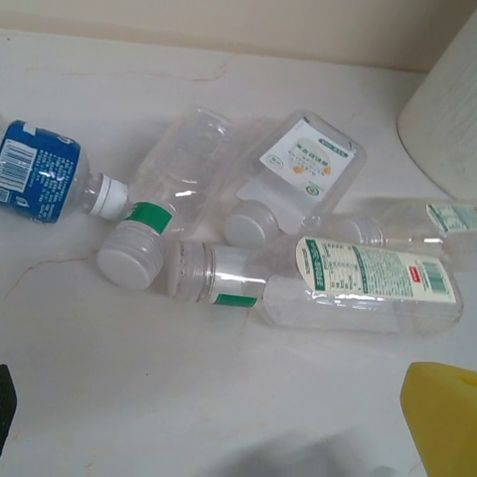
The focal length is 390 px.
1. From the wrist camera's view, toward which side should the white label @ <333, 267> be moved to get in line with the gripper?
left
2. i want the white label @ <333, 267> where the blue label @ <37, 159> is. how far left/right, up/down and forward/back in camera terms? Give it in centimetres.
left by 18.8 cm, then up by 6.8 cm, then back by 1.2 cm
